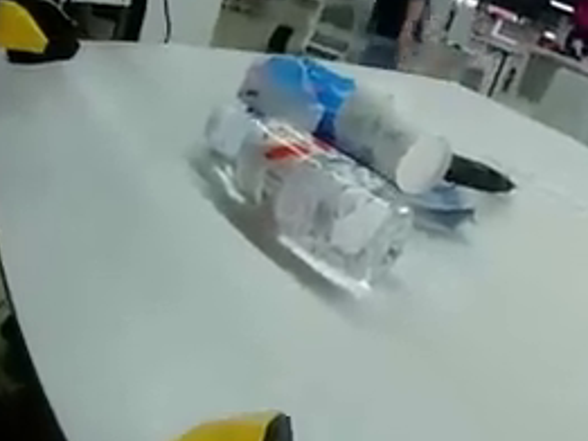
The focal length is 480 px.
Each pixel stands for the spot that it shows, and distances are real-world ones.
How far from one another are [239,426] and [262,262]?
0.172m

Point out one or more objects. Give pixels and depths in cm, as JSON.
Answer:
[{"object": "bottle", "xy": [307, 205], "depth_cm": 26.5}]

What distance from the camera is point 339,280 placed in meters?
0.272

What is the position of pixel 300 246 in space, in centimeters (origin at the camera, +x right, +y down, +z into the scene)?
(0.4, 1.5, 28.2)

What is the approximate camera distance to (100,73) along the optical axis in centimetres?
52.3

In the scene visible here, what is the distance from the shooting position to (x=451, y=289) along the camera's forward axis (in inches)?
11.45

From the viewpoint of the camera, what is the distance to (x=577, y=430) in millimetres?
188

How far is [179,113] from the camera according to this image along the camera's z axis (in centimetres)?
46.2

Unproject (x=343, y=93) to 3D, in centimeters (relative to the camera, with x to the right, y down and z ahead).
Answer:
(4.2, -11.6, 42.8)

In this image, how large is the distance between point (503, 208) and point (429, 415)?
316mm

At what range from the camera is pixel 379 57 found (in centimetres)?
316.6

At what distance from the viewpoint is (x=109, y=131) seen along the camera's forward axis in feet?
1.263

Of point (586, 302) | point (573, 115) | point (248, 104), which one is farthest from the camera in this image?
point (573, 115)

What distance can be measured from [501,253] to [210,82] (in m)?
0.422

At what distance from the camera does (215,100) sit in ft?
1.742

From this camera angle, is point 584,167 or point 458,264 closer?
point 458,264

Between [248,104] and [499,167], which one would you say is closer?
[248,104]

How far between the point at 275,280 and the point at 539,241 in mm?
263
